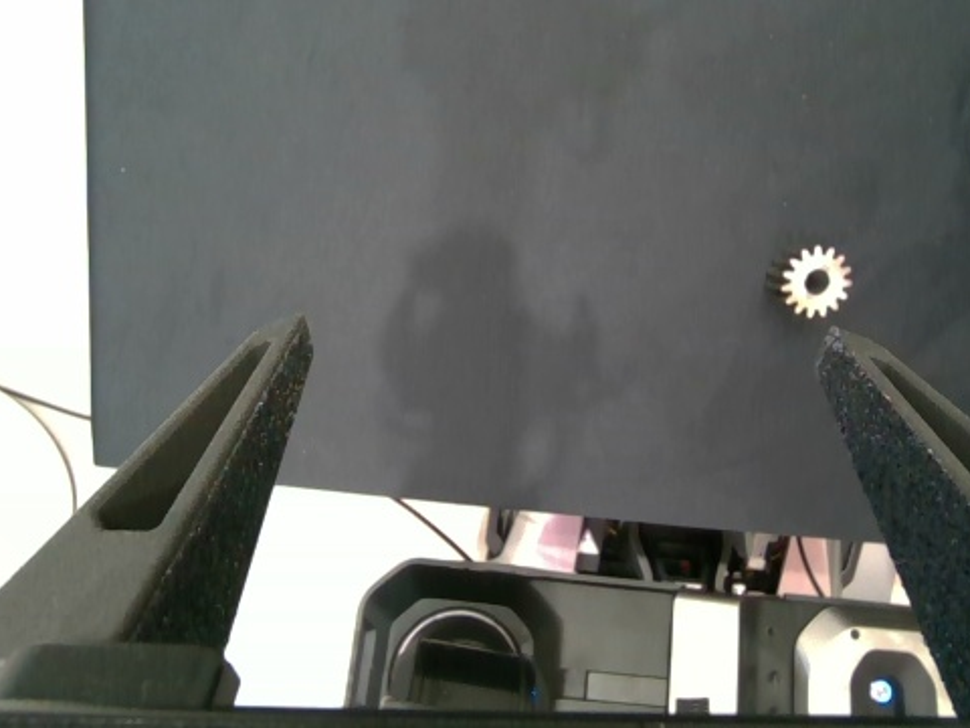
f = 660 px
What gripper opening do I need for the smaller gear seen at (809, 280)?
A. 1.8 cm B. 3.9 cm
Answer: B
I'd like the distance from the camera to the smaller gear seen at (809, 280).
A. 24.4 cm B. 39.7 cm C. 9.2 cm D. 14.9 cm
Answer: B
